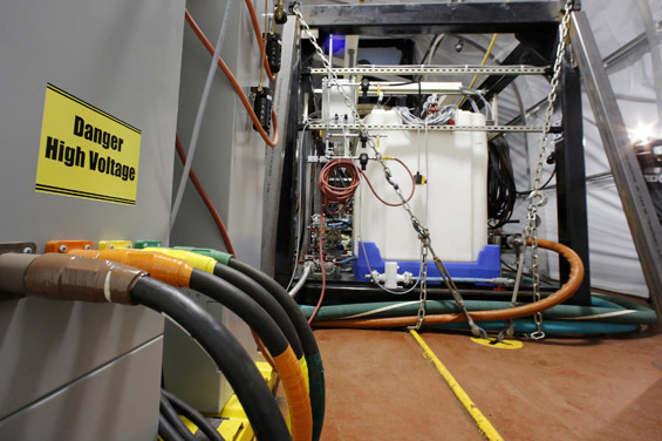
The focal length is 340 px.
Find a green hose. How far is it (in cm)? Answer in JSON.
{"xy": [441, 307], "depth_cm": 179.3}
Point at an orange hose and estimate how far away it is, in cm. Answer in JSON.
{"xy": [483, 314], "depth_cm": 172.6}
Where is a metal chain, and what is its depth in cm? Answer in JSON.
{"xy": [537, 180], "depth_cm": 158.8}
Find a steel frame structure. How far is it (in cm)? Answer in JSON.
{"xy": [568, 150], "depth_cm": 197.1}
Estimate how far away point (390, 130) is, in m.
2.200
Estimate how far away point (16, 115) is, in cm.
53.0
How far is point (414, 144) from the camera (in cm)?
220.0
